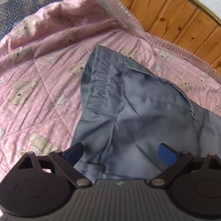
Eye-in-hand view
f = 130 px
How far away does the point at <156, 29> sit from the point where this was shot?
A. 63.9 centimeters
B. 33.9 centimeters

B

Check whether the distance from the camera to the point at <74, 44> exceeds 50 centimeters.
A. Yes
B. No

B

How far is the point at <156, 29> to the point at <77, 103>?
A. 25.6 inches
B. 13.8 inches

B

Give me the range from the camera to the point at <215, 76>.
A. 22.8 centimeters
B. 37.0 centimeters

B

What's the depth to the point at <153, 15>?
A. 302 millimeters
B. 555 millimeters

A

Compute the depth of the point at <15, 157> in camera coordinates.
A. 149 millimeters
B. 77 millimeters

A

